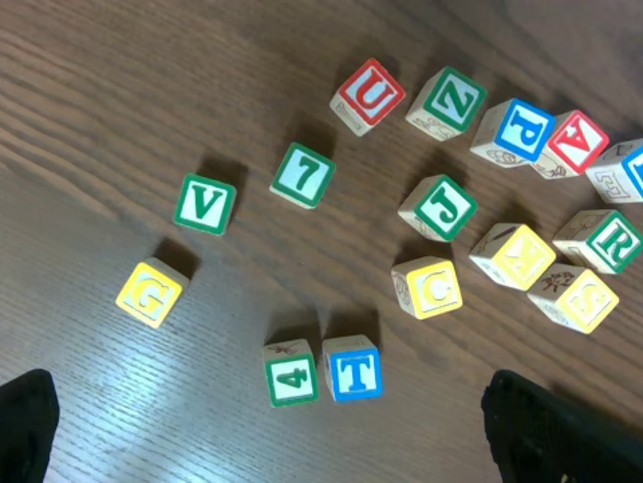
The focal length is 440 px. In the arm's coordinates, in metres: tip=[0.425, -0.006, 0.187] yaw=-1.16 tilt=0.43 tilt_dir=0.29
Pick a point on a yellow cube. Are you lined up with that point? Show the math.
Yellow cube: pixel (154, 286)
Where the gripper would land: (248, 283)
Offset right in the image ≈ -0.056 m
Offset up in the image ≈ 0.002 m
Image right, in the arm's axes = (cos(yaw), sin(yaw)) = (cos(-1.16), sin(-1.16)) = (0.399, -0.917)
Image up, in the arm's axes = (-sin(yaw), cos(yaw)) = (0.917, 0.399)
Move = offset right × image right + offset up × image up = -0.056 × (0.399, -0.917) + 0.002 × (0.917, 0.399) = (-0.021, 0.052) m
Target = tip + move = (0.425, -0.006) + (-0.021, 0.052) = (0.404, 0.046) m
Distance to move = √((-0.021)² + 0.052²) = 0.056 m
Lined up (within 0.02 m)? 0.056 ≥ 0.02, so no
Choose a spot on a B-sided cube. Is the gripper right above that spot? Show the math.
B-sided cube: pixel (572, 295)
Where the gripper would land: (248, 283)
Offset right in the image ≈ 0.199 m
Offset up in the image ≈ -0.002 m
Image right, in the arm's axes = (cos(yaw), sin(yaw)) = (cos(-1.16), sin(-1.16)) = (0.399, -0.917)
Image up, in the arm's axes = (-sin(yaw), cos(yaw)) = (0.917, 0.399)
Move = offset right × image right + offset up × image up = 0.199 × (0.399, -0.917) + (-0.002) × (0.917, 0.399) = (0.078, -0.183) m
Target = tip + move = (0.425, -0.006) + (0.078, -0.183) = (0.503, -0.189) m
Distance to move = √(0.078² + (-0.183)²) = 0.199 m
Lined up (within 0.02 m)? 0.199 ≥ 0.02, so no
